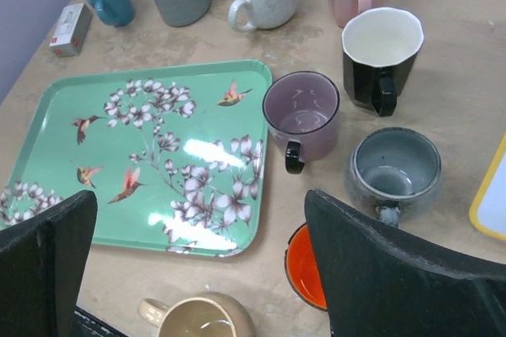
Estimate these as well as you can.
Query: How far in front of the tool tip does the cream mug at <206, 324> sit along the tool axis, ignoring sideways offset, in inches? Tell me briefly.
Result: Still 1.2 in.
Query: The tray at <148, 136> sits on which side of the fingers, left or right? Tell me briefly.
Result: Left, I think.
Query: Forward gap along the gripper's axis between gripper tips and the tray at <148, 136>, in inches? Tell me briefly.
Result: 12.1 in along the approach axis.
Query: Relative to the gripper, is the orange cup on the left? Write 1 for yes and 0 for no.
Result: 0
Query: What's the along-axis gap between the gripper tips and the orange cup, in inches? Tell me briefly.
Result: 3.0 in.
